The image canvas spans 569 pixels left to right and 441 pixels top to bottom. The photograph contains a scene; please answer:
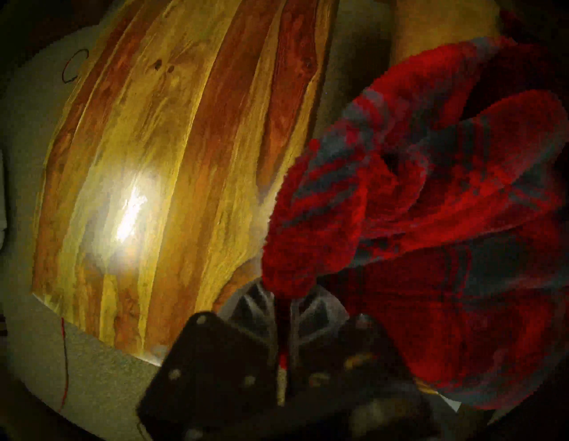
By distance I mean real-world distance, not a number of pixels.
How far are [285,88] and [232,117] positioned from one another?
0.113 metres

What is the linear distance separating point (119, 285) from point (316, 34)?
2.071ft

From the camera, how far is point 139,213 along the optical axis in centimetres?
37.7

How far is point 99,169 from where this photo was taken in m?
0.388

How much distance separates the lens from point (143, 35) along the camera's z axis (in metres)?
0.415

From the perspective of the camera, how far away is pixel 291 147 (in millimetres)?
378

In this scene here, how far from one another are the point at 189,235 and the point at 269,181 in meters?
0.169

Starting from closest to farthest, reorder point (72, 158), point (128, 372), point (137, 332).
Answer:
point (137, 332) → point (72, 158) → point (128, 372)

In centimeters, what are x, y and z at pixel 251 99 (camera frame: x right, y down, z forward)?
(-5.9, -22.4, 38.8)

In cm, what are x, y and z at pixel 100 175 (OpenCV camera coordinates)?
(-37.0, -8.8, 38.7)

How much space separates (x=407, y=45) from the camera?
0.245 metres

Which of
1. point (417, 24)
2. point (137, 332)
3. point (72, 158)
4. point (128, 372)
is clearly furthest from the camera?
point (128, 372)

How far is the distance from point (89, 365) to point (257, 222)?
138.1cm

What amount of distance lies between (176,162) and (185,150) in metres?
0.029

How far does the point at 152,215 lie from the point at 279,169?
0.245 metres

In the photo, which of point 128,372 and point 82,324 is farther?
point 128,372

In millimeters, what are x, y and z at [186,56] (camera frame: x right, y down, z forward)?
(-203, -344, 403)

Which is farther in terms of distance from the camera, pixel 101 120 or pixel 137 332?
pixel 101 120

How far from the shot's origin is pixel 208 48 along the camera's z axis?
40.3 cm

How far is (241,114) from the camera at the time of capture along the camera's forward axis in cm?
38.6

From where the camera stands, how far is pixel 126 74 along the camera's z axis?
40.6 cm

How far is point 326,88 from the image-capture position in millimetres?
385
